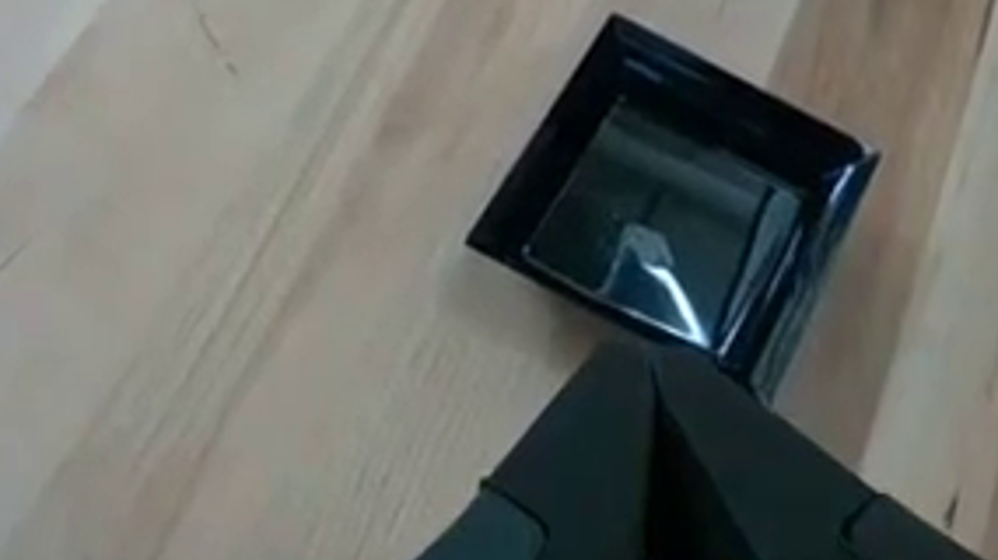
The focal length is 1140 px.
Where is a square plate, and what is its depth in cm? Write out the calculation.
Position in the image: (677, 197)
Opposite edges: (540, 129), (823, 275)
Size in pixels = √((823 - 540)² + (275 - 129)²) = 318 px
Physical size ≈ 6.3 cm
Distance from the camera = focal length × physical size / size in pixels = 1140 × 6.3 / 318 = 22.6 cm
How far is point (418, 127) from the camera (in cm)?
23.6
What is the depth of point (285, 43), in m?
0.240
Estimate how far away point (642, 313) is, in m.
0.216
